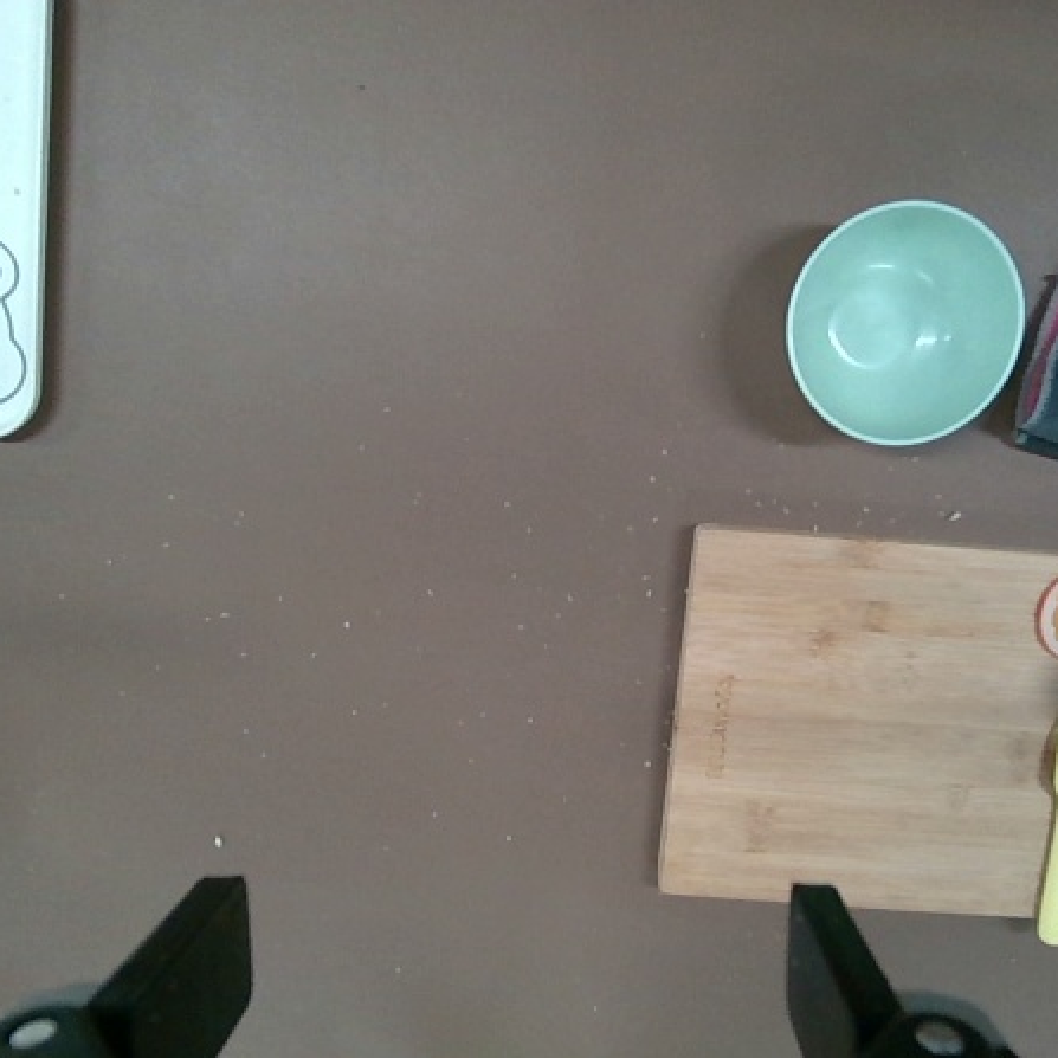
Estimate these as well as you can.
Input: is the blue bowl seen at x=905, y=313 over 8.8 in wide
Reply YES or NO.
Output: NO
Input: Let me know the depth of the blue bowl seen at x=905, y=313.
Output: roughly 49.3 cm
